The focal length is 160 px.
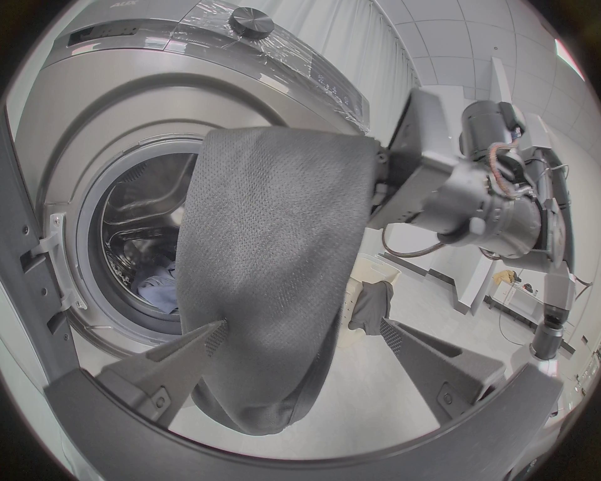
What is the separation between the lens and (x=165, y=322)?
0.220 m

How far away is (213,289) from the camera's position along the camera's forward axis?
92 mm

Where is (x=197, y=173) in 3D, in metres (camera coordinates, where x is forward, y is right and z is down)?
(0.083, -0.061, -0.039)

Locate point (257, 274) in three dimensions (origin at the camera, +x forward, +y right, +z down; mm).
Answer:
(87, -24, 19)

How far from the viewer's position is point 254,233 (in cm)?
8.6

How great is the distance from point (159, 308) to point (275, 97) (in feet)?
1.303

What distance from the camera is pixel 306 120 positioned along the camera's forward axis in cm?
21.3

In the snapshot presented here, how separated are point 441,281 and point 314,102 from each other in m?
2.716

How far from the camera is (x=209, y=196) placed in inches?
3.35

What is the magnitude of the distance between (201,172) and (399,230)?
258.3 cm

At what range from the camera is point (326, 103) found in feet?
0.712

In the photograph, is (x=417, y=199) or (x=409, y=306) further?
(x=409, y=306)

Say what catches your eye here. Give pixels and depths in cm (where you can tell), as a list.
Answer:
- hanging cloth (269, 251)
- dark cloth (369, 307): 52.3 cm

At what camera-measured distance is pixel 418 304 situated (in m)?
1.139

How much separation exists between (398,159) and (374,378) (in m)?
0.775

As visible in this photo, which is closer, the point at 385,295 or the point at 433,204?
the point at 433,204

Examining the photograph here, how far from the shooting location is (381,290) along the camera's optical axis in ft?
1.739

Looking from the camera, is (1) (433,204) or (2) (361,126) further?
(2) (361,126)
